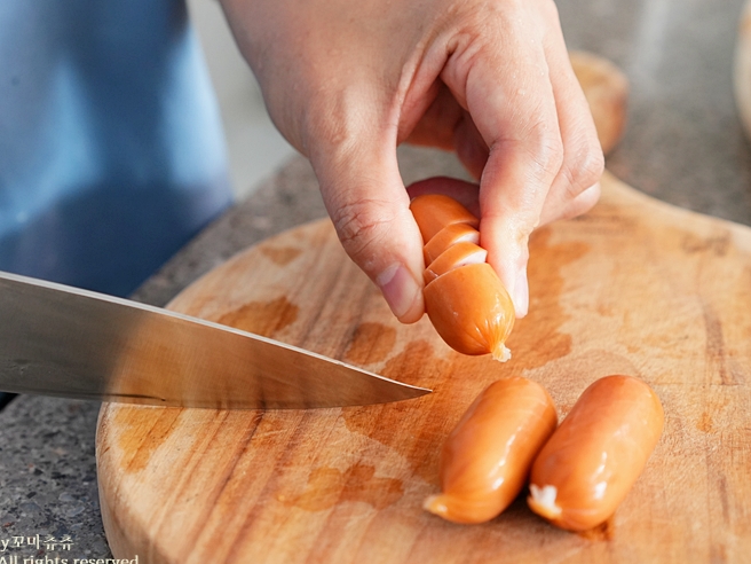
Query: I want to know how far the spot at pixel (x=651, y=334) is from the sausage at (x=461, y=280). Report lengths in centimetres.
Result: The distance separating the spot at pixel (x=651, y=334) and the sausage at (x=461, y=280) is roughly 8.2 centimeters.
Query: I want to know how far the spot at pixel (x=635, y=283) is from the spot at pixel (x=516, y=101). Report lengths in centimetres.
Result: The distance separating the spot at pixel (x=635, y=283) and the spot at pixel (x=516, y=101) is roughly 8.2 centimeters.
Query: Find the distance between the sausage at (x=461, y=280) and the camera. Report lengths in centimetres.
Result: The sausage at (x=461, y=280) sits 36.4 centimeters from the camera.
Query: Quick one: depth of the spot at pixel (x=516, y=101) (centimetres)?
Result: Measured from the camera, the spot at pixel (x=516, y=101) is 39.3 centimeters away.
